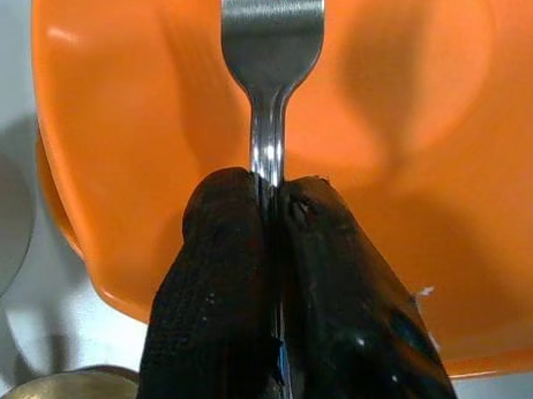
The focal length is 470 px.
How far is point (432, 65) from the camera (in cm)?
17.0
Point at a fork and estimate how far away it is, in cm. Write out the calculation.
Pixel: (272, 31)
Opposite edges: (223, 50), (321, 47)
Apparent size = √((321 − 223)² + (50 − 47)²) = 98 px
Physical size ≈ 2.3 cm
Depth = focal length × physical size ÷ apparent size = 470 × 2.3 ÷ 98 = 11.0 cm
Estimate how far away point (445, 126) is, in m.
0.164
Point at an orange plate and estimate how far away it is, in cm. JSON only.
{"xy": [444, 107], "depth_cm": 16.6}
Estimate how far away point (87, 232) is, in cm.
13.3
